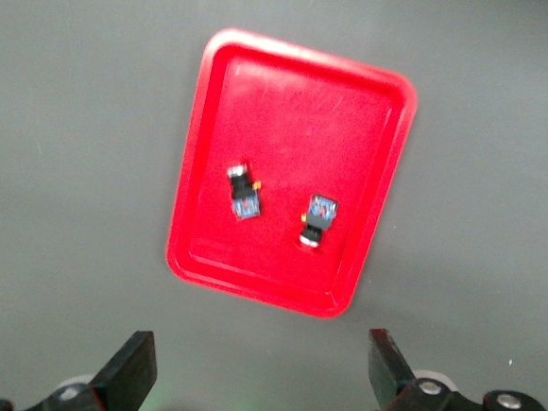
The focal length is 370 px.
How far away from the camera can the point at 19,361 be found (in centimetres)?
61.1

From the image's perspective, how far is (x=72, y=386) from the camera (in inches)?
4.29

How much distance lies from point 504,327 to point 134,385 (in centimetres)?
55.3

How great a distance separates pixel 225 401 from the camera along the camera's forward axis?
588mm

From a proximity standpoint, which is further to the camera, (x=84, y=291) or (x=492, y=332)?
(x=84, y=291)

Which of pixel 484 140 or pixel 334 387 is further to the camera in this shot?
pixel 334 387

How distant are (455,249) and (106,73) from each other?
52.8 centimetres

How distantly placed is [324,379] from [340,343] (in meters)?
0.069

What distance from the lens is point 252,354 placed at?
1.850 feet

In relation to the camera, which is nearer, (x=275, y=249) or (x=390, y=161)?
(x=390, y=161)

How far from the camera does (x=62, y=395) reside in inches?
4.11

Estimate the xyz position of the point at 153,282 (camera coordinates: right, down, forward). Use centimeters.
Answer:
(-18.1, 11.6, 55.4)

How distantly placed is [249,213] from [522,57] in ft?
1.275

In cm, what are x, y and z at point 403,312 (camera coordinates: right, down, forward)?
(19.0, 15.6, 52.3)

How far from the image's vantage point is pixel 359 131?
1.551 ft

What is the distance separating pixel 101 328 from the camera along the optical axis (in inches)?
22.89

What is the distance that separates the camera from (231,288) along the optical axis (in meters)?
0.512

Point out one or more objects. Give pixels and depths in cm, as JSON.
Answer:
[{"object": "red tray", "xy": [302, 127], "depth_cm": 48.0}]
